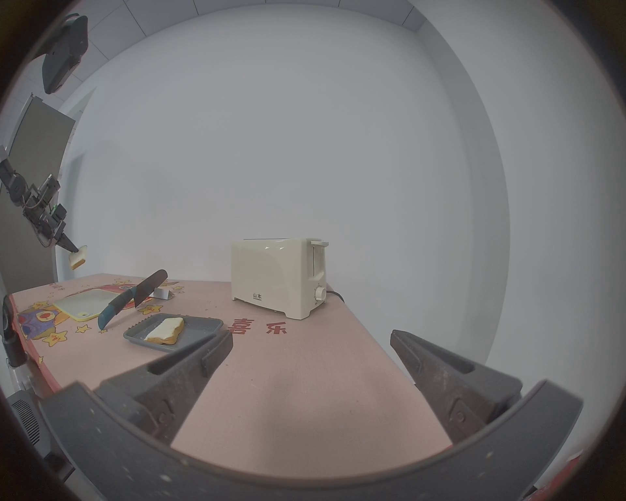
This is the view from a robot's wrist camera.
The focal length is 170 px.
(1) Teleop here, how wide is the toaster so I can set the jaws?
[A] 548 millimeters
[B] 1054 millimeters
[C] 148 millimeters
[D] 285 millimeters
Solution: C
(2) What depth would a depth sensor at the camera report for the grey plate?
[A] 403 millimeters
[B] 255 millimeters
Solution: B
